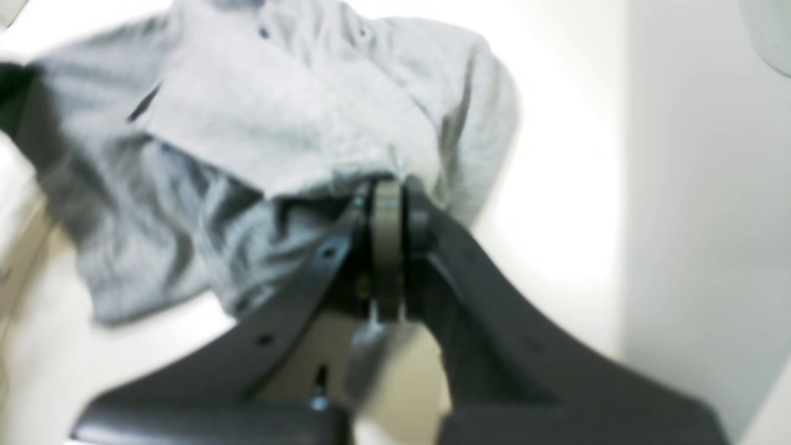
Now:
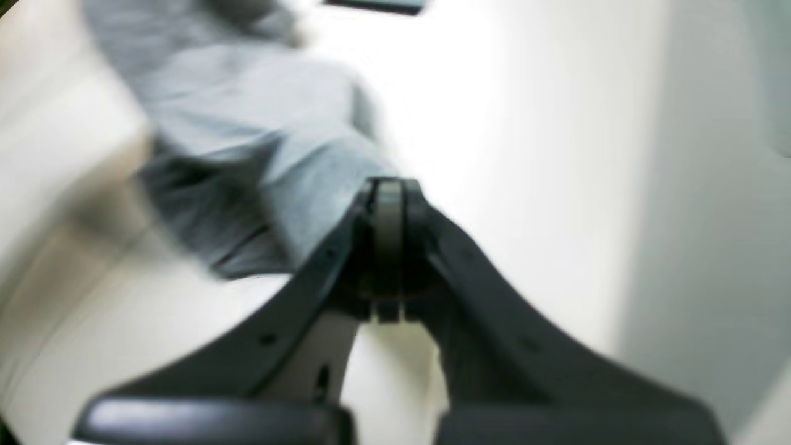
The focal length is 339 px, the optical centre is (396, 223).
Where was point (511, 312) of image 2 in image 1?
on the gripper
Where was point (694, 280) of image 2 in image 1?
[698, 225]
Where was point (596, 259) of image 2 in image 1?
[592, 214]
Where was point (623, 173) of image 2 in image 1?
[614, 103]
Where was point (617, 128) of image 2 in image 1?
[603, 44]
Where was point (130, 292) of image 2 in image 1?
[31, 337]
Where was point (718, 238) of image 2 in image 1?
[720, 172]
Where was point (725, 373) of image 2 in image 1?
[733, 326]
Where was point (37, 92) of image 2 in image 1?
out of view
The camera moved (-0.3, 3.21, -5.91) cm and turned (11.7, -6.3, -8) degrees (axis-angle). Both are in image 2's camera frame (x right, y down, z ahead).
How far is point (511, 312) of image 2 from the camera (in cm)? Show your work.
Match in image 1: it moves with the camera, so can't triangulate
Depth ≈ 6.3 cm
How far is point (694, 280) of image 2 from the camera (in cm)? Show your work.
Match in image 1: (698, 225)
Lens distortion: small
Corrected for the turn = (698, 225) rotated by (-11.7, 6.3, 8) degrees = (777, 352)
Shift in x = 777 - 694 = 83 px
Pixels from centre = 777 - 396 = 381 px
Depth = (focal length · move right - pixels from centre · move ahead) / shift = (339 · (-0.3) - 381 · (-5.91)) / 83 = (-101.7 - (-2251.71)) / 83 = 2150.01 / 83 = 25.9 cm
